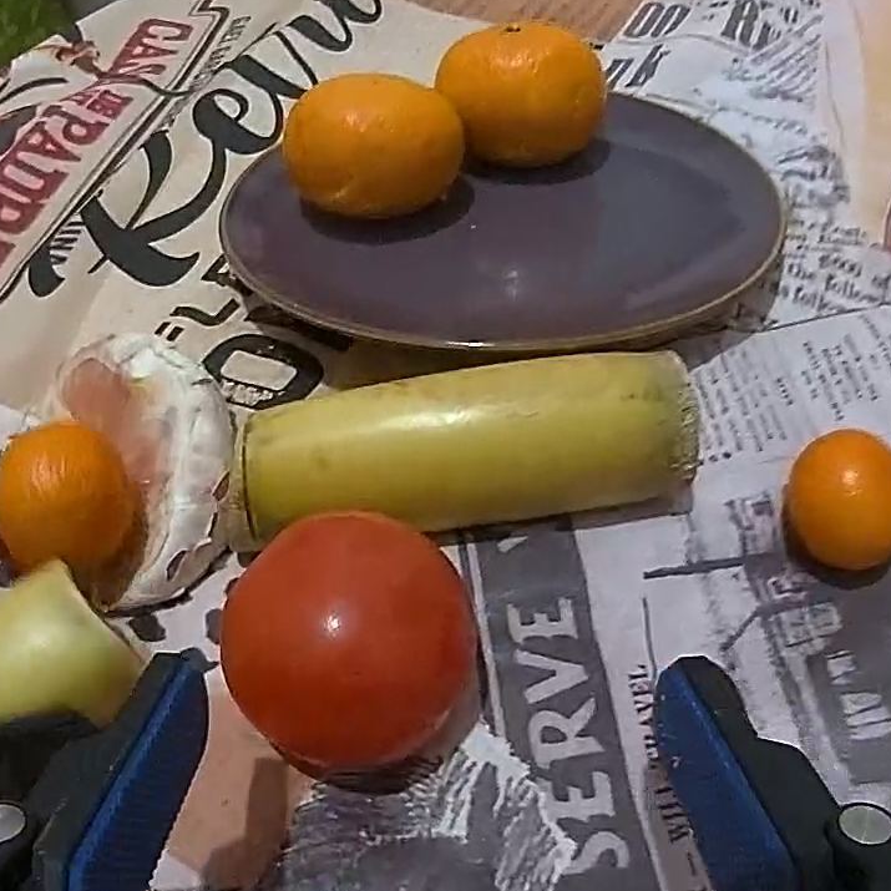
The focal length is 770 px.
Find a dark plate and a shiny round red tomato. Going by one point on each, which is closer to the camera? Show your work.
Dark plate: pixel (632, 241), depth ≈ 24.7 cm
Shiny round red tomato: pixel (348, 634), depth ≈ 13.0 cm
Depths: 13.0 < 24.7
Answer: shiny round red tomato
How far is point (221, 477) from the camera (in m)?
0.187
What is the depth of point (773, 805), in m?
0.077
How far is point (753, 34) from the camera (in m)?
0.347
